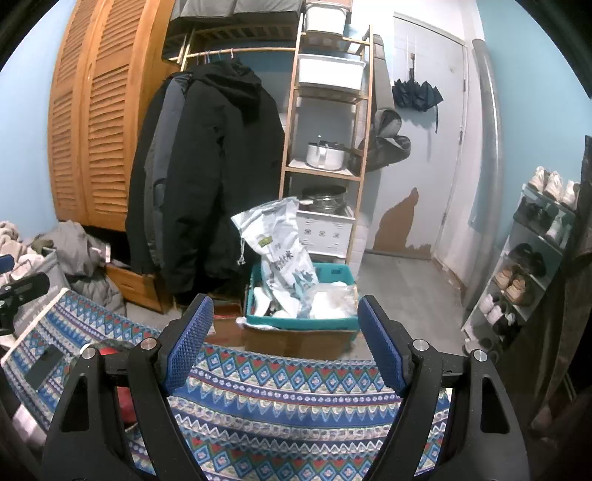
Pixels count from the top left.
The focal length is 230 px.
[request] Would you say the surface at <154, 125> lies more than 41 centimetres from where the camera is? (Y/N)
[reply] Y
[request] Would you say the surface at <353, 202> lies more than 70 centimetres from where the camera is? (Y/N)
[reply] Y
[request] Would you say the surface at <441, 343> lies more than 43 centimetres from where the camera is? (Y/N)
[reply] Y
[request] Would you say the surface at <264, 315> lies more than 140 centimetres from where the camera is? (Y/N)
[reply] N
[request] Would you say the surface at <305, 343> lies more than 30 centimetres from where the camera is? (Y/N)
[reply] Y
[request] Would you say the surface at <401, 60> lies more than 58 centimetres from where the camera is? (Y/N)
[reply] Y
